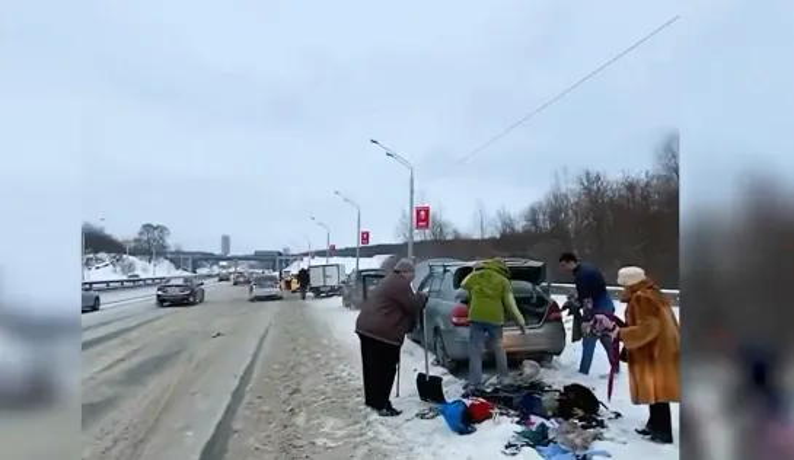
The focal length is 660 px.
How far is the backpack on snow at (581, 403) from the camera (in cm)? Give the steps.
Edge pixels: (557, 402), (599, 402)
True span ≈ 33.0 cm
Span in the image = 599 - 557 = 42 px
Distance from the camera = focal length * true span / span in the image = 660 * 33.0 / 42 = 518.6 cm
